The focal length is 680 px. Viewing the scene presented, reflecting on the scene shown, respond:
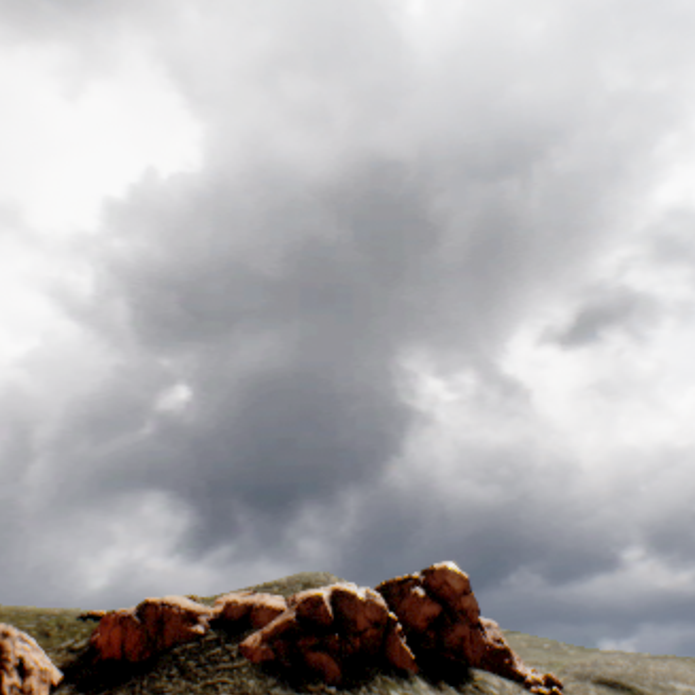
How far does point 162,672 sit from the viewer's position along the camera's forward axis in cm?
4701

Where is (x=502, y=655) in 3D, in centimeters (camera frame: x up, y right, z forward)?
(-2413, 1245, 5694)

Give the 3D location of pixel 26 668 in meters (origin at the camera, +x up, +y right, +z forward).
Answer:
(-19.54, -19.74, 45.10)

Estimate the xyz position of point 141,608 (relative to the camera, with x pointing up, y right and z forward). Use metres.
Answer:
(-18.65, -14.84, 52.21)

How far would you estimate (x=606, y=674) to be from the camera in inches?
2984

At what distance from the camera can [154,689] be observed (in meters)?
45.5

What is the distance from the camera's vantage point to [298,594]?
168 ft

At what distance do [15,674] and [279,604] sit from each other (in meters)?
16.6

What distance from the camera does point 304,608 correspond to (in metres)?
48.7

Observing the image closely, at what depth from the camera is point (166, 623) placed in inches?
2000

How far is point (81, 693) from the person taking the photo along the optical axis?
4625cm

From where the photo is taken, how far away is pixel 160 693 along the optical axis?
4503 centimetres

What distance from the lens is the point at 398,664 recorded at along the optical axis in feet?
157

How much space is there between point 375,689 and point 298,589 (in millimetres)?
11233
